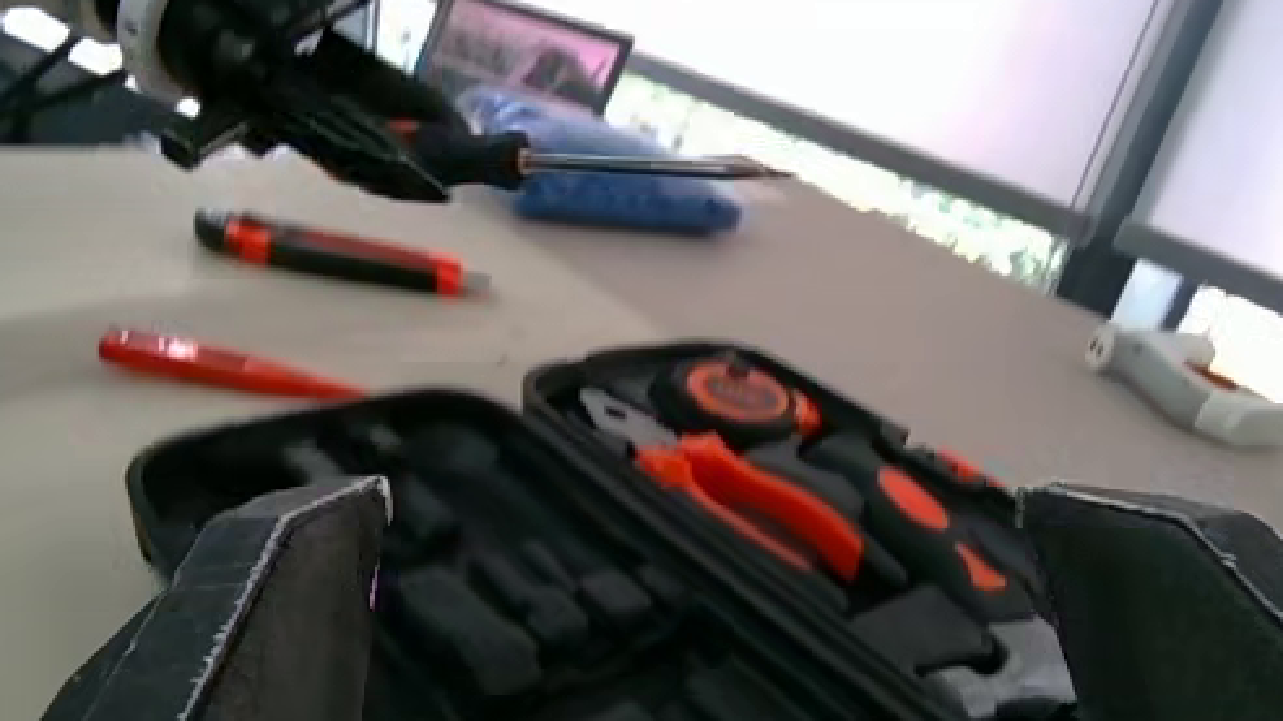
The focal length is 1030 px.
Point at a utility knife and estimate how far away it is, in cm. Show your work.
Location: (331, 253)
Edges: (194, 227), (487, 288)
Apparent size = √((487 - 194)² + (288 - 227)²) = 299 px
Physical size ≈ 15.4 cm
Distance from the camera = focal length · physical size / apparent size = 1030 · 15.4 / 299 = 53.1 cm
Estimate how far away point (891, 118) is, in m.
0.964
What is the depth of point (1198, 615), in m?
0.072
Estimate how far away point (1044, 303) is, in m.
0.786
